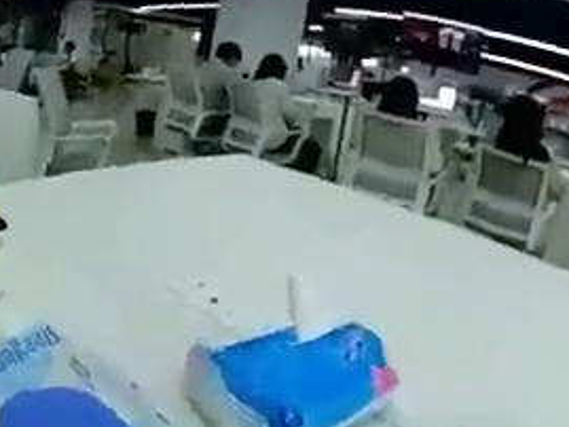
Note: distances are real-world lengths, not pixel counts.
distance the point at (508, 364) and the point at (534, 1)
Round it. roughly 545 cm
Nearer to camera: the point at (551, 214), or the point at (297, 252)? the point at (297, 252)
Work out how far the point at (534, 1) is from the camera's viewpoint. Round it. roughly 430 cm
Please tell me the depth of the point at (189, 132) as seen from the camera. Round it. roughly 369 cm
